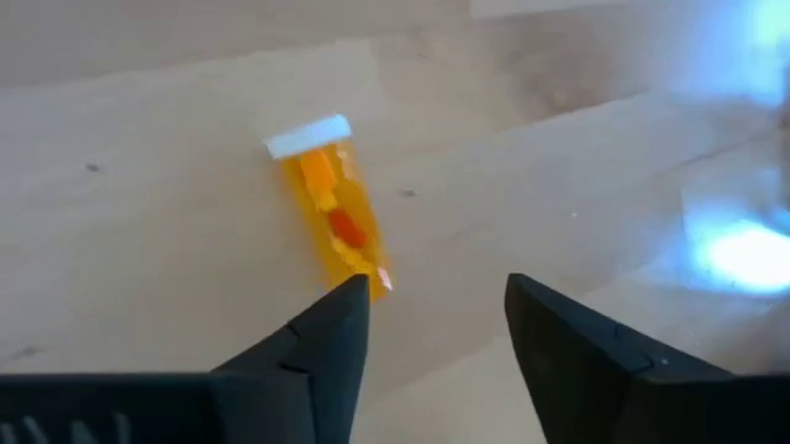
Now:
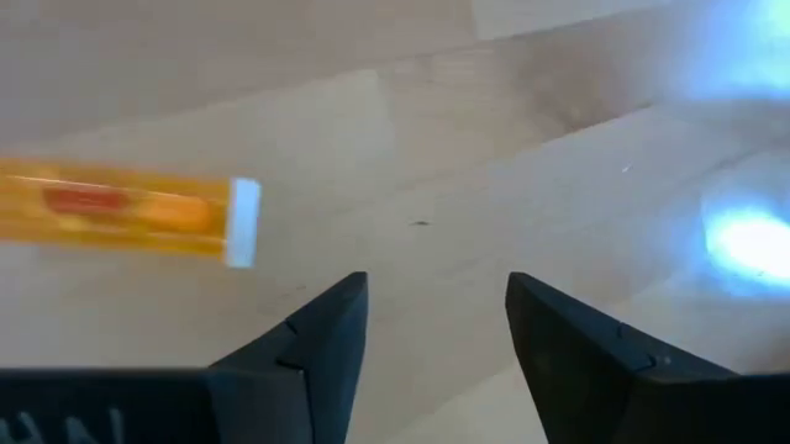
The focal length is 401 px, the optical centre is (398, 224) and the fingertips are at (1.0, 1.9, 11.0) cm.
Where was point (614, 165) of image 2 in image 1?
[596, 151]
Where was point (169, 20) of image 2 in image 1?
out of view
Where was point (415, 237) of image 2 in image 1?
[403, 207]
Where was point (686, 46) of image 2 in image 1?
[674, 41]
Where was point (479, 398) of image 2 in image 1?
[465, 370]
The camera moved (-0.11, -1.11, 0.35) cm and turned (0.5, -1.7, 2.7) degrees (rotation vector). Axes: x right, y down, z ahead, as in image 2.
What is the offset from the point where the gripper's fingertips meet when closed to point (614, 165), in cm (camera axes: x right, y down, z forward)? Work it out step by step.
Same point in image 1: (596, 151)
Lens distortion: small
With the camera's turn undone = (596, 151) rotated by (-0.5, 1.7, -2.7) degrees = (607, 144)
Shift in y = 144 - 165 = -21 px
Pixels from centre = 144 - 224 = -80 px
Depth = (focal length * move down - pixels from centre * move ahead) / shift = (401 * (-1.11) - (-80) * 0.35) / (-21) = (-445.11 - (-28)) / (-21) = -417.11 / (-21) = 19.9 cm
Right of the camera = (x - centre x) * depth / focal length = (614 - 398) * 19.9 / 401 = 10.7 cm
Down from the camera = (y - centre y) * depth / focal length = (165 - 224) * 19.9 / 401 = -2.9 cm
From the fingertips = (right, down, depth) - fingertips = (10.7, -2.9, 19.9) - (1.0, 1.9, 11.0) = (9.7, -4.8, 8.9) cm
Would the fingertips close on that exact spot? no
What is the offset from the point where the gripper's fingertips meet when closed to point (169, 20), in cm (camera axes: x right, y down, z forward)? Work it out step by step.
Same point in image 1: out of view, so can't triangulate
Depth ≈ 11.5 cm
Right of the camera ≈ -6.7 cm
Down from the camera ≈ -6.0 cm
From the fingertips = (right, down, depth) - fingertips = (-6.7, -6.0, 11.5) - (1.0, 1.9, 11.0) = (-7.7, -7.9, 0.5) cm
Would the fingertips close on that exact spot? no
